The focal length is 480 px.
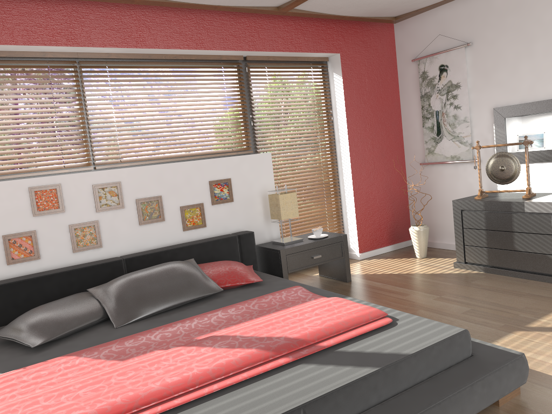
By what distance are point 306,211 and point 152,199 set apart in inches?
66.4

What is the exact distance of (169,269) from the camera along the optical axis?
305cm

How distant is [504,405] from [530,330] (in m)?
0.89

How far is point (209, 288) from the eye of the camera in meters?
3.06

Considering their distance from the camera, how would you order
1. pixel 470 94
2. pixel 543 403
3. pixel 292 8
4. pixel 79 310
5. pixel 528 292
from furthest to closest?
pixel 470 94
pixel 292 8
pixel 528 292
pixel 79 310
pixel 543 403

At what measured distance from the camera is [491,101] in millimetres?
4342

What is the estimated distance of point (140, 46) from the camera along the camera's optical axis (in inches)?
145

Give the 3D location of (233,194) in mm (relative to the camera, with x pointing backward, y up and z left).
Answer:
(-4045, 103, 358)

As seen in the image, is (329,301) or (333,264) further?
(333,264)

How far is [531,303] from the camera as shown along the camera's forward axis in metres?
3.18

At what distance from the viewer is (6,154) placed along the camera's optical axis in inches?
135

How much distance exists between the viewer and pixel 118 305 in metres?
2.78

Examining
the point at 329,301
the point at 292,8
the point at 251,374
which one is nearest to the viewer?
the point at 251,374

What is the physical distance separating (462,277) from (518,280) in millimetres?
413

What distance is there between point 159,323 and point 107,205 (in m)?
1.19

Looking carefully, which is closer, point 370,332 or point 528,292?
point 370,332

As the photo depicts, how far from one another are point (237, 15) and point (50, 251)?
246cm

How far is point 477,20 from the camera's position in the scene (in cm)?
434

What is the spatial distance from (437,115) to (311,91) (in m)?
1.30

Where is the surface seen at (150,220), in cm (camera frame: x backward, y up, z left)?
(-366, -10, 96)

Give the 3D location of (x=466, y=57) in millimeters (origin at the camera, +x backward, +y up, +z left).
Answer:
(-4485, 1398, -1788)

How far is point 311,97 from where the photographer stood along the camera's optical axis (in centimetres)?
479

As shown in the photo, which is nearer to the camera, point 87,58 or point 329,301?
point 329,301
